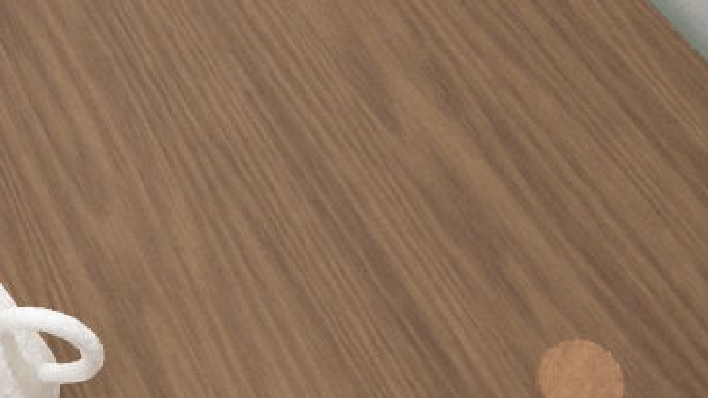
The point at [606, 61] is at a depth of 26.9 inches.
Measured in 3D, the distance from the point at [45, 395] to the point at [179, 346] is 2.8 inches.
A straight line from the point at [72, 197] to the point at [460, 375] would be 9.4 inches long.
The depth of the point at [179, 346] is 24.3 inches.
The camera sees the point at [45, 395] at a depth of 23.3 inches.
Seen from the camera, the point at [328, 268] lies at a depth of 24.9 inches.
distance from the point at [606, 61] to the point at [80, 16] is roughly 12.6 inches
